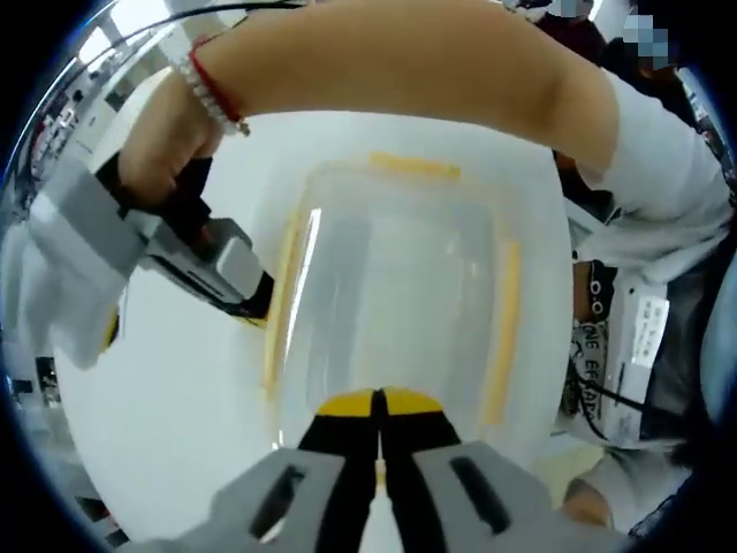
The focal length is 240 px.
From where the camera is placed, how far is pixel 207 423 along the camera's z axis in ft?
0.607

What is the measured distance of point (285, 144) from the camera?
0.240 meters

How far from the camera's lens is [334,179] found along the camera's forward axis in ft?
0.758

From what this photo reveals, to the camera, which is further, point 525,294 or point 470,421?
point 525,294

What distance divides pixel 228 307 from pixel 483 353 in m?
0.213

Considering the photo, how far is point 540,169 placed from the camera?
0.788ft

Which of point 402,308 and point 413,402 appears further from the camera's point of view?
point 402,308

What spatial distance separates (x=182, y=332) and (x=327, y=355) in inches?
6.77

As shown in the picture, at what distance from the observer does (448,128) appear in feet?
0.807

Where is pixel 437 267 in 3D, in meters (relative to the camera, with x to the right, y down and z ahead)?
(0.057, -0.008, 0.216)

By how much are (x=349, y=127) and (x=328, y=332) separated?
22.5cm

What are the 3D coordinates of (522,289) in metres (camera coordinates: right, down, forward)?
(0.150, 0.014, 0.213)

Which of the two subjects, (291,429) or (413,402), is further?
(291,429)

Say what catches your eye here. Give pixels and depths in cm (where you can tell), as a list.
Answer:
- white desk (174, 403)
- red bead bracelet (212, 90)
- box (399, 288): 21.2 cm

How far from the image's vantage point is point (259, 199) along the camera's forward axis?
0.228 m

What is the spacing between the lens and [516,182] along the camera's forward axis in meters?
0.234

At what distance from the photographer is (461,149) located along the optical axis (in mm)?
240

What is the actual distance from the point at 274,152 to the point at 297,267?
14.4 cm
